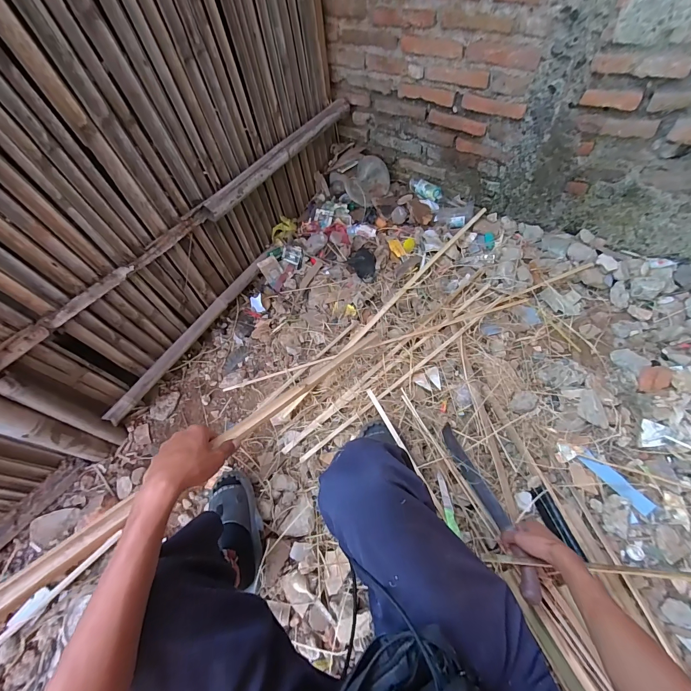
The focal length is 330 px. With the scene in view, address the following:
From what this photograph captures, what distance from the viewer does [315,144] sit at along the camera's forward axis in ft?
4.559

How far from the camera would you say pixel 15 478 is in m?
0.960

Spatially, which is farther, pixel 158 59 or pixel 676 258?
pixel 676 258

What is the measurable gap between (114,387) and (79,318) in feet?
0.832

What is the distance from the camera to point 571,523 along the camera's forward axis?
2.673ft

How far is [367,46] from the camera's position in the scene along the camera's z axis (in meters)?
1.222

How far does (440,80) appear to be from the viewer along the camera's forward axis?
45.57 inches

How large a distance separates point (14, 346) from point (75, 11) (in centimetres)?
71.9

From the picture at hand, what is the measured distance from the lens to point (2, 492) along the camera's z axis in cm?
95.0

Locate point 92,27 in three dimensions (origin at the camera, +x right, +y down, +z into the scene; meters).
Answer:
(-0.524, -0.658, 0.692)

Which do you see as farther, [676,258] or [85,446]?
[676,258]

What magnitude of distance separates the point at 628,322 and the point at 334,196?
1212 mm

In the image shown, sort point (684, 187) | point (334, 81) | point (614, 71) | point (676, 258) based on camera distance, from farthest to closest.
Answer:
1. point (334, 81)
2. point (676, 258)
3. point (684, 187)
4. point (614, 71)

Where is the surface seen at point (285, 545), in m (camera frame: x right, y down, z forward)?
(-0.157, 0.522, 0.871)

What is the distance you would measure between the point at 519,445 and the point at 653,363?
0.525 m

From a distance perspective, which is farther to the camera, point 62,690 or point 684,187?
point 684,187

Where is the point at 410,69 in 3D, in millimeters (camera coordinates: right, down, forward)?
(233, -986, 1194)

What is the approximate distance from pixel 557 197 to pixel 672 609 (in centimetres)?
122.9

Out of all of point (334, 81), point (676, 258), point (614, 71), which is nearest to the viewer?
point (614, 71)

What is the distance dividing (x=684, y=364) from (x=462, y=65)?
1.185 meters

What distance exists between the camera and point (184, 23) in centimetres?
82.0

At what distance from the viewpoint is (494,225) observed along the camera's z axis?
1.351m

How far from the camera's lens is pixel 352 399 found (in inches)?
40.74
